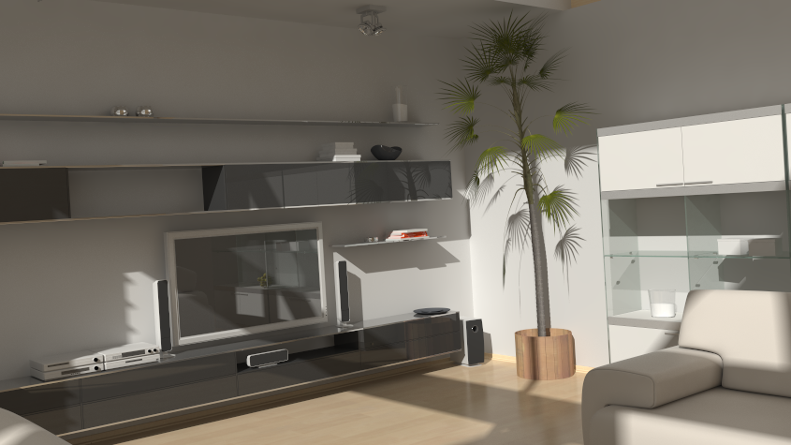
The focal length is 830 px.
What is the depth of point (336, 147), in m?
6.055
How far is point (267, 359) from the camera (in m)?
5.494
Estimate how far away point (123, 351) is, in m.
5.017
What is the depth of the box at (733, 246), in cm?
501.3
